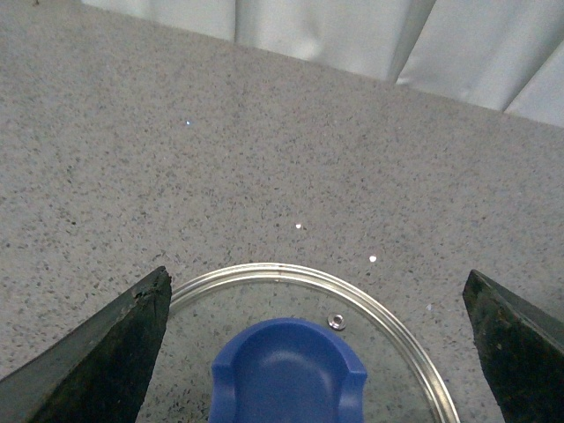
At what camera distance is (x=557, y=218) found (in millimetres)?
280

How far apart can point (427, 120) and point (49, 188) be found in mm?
332

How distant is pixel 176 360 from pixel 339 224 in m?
0.133

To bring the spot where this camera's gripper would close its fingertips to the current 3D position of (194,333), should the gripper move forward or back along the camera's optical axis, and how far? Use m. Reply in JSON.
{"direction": "forward", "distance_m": 0.074}

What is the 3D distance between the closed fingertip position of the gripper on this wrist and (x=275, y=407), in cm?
4.9

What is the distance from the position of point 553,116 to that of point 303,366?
16.40 inches

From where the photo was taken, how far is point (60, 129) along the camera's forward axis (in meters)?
0.265

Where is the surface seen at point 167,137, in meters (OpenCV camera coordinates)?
(-0.089, -0.062, 0.276)

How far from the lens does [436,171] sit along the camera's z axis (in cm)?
29.9

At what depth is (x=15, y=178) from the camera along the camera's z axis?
0.747 feet

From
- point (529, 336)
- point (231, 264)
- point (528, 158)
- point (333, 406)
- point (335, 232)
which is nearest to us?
point (529, 336)

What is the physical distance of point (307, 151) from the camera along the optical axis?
290mm

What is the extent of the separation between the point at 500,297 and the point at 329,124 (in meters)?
0.259

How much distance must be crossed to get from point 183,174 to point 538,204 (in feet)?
0.940

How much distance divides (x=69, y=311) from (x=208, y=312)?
6.9 centimetres

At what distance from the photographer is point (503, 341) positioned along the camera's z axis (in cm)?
8.3

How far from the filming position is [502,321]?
8.3cm

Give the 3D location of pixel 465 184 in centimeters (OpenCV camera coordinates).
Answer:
(15.4, -2.7, 29.3)

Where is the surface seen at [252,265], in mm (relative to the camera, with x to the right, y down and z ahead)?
(-17, 28, 206)

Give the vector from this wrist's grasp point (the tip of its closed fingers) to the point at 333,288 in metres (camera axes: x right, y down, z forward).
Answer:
(0.020, 0.023, 0.102)

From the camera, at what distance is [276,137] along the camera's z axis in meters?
0.296

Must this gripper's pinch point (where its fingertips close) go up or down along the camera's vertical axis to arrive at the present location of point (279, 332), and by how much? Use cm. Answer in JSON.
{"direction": "down", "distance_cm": 2.3}

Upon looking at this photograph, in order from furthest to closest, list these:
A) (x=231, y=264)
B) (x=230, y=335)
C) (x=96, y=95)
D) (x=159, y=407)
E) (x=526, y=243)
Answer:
(x=96, y=95), (x=526, y=243), (x=231, y=264), (x=230, y=335), (x=159, y=407)

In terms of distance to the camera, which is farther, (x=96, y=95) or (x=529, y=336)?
(x=96, y=95)

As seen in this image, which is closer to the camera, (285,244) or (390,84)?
(285,244)

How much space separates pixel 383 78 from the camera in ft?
1.293

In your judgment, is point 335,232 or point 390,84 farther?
point 390,84
